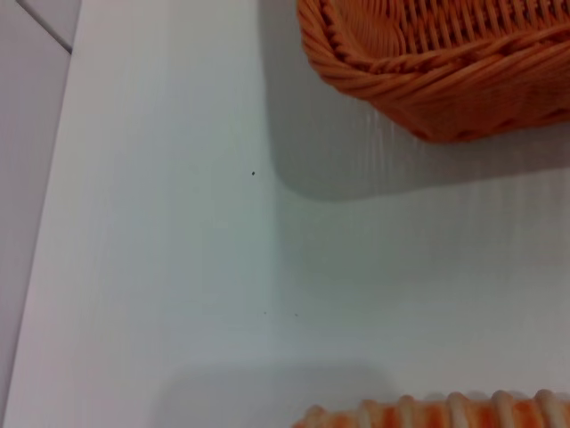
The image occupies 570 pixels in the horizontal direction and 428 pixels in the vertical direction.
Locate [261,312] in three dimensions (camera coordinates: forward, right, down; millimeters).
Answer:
(257, -8, 46)

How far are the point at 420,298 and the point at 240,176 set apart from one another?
110mm

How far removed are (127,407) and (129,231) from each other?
0.09 meters

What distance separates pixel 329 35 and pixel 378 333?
12.8cm

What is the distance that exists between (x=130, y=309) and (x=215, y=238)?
0.06m

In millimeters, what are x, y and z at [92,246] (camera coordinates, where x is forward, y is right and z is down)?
(295, -101, 16)

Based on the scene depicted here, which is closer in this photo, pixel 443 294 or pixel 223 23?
pixel 443 294

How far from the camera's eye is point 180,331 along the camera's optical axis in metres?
0.27

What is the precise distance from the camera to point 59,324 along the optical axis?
285mm

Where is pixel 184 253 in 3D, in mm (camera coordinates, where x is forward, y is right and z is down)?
(278, -48, 19)

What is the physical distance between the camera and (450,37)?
0.883ft

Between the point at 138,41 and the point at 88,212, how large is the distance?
0.362 ft

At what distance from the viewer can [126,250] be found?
28.8cm

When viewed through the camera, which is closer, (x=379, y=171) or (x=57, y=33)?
(x=379, y=171)

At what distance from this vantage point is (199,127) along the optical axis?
11.84 inches

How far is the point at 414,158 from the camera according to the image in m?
0.26

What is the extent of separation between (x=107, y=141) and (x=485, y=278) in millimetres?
216

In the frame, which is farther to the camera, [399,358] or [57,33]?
[57,33]

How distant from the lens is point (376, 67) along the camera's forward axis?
0.17m

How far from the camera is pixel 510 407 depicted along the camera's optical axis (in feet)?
0.67

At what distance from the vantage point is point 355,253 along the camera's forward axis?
25.4cm
